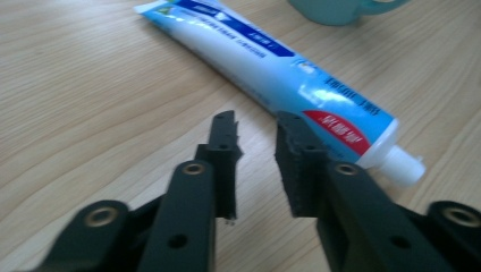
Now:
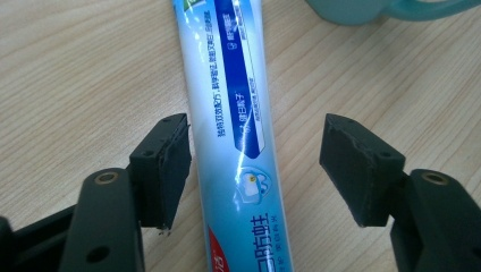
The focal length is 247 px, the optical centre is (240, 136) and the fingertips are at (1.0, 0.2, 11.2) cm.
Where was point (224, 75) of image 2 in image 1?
[234, 30]
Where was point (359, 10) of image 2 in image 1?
[337, 11]
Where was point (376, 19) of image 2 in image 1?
[354, 22]
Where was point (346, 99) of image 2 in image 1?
[331, 73]
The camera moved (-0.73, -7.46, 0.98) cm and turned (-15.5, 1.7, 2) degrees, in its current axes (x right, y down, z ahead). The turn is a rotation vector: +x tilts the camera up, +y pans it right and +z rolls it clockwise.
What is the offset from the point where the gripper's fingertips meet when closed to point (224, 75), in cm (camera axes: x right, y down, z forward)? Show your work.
In image 1: (234, 30)
Lens distortion: small
Without the rotation = (234, 30) rotated by (15.5, -1.7, -2) degrees = (219, -62)
Shift in y = -62 - 75 = -137 px
Pixels from centre = -62 - 136 = -198 px
Depth = (focal length · move down - pixels from centre · move ahead) / shift = (247 · (-7.46) - (-198) · 0.98) / (-137) = (-1842.62 - (-194.04)) / (-137) = -1648.58 / (-137) = 12.0 cm
Right of the camera = (x - centre x) · depth / focal length = (224 - 240) · 12.0 / 247 = -0.8 cm
Down from the camera = (y - centre y) · depth / focal length = (75 - 136) · 12.0 / 247 = -3.0 cm
From the fingertips = (right, down, depth) - fingertips = (-0.8, -3.0, 12.0) - (1.0, 0.2, 11.2) = (-1.8, -3.2, 0.8) cm
Between the fingers? no
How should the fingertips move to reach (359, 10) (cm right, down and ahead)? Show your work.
In image 1: (337, 11)
Lens distortion: small
Without the rotation = (337, 11) rotated by (15.5, -1.7, -2) degrees = (341, -91)
Shift in y = -91 - 10 = -101 px
Pixels from centre = -91 - 136 = -227 px
Depth = (focal length · move down - pixels from centre · move ahead) / shift = (247 · (-7.46) - (-227) · 0.98) / (-101) = (-1842.62 - (-222.46)) / (-101) = -1620.16 / (-101) = 16.0 cm
Right of the camera = (x - centre x) · depth / focal length = (359 - 240) · 16.0 / 247 = 7.7 cm
Down from the camera = (y - centre y) · depth / focal length = (10 - 136) · 16.0 / 247 = -8.2 cm
From the fingertips = (right, down, depth) - fingertips = (7.7, -8.2, 16.0) - (1.0, 0.2, 11.2) = (6.7, -8.4, 4.8) cm
Between the fingers? no
